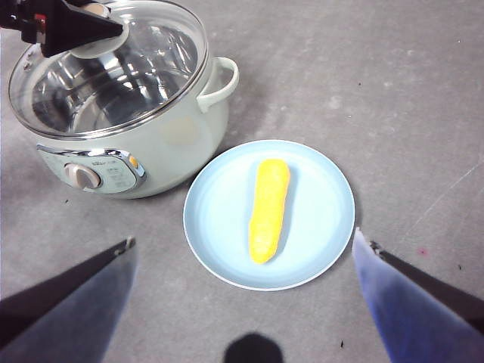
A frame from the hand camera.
Input: Camera view: the corn left or right of the gripper? Reply in plain English.
Output: Compared with the jaws, the corn is off to the right.
Input: Along the gripper's pointing direction, how far is the fingertip plane from the corn (cm)? No need to be exact. Reply in plain English.
Output: The axial distance from the jaws to the corn is 23 centimetres.
Input: How far is it, along the gripper's heading, from the fingertips to the plate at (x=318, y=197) (cm)? No need to be exact. Reply in plain English.
Output: The forward distance from the fingertips along the gripper's axis to the plate is 26 centimetres.
Input: How far must the arm move sideways so the gripper is aligned with the plate (cm)? No need to be exact. Reply in plain English.
Output: The side-to-side move that centers the gripper on the plate is 9 centimetres right.
